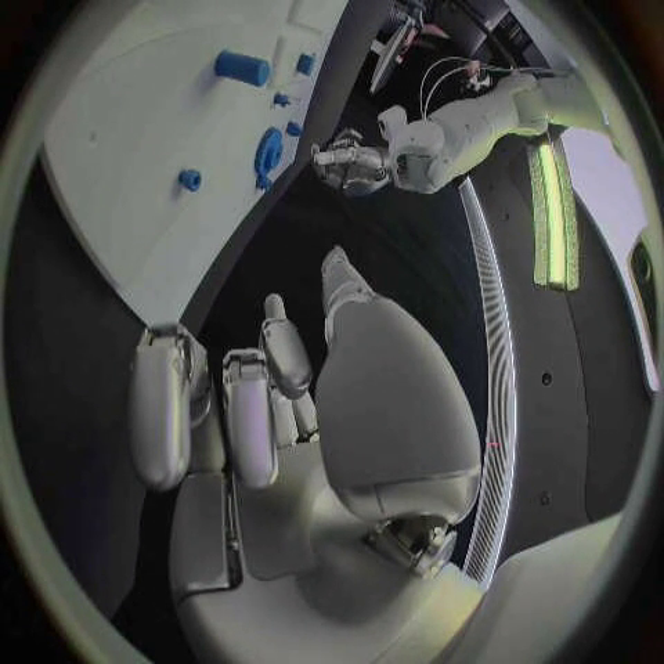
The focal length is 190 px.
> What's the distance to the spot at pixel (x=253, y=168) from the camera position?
22.5 centimetres
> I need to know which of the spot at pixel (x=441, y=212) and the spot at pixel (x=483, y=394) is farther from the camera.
The spot at pixel (x=441, y=212)
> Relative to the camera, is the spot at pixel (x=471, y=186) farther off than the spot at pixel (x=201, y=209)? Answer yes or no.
Yes
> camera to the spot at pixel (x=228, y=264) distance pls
33.2 centimetres
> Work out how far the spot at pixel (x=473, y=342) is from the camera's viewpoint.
105.4 centimetres
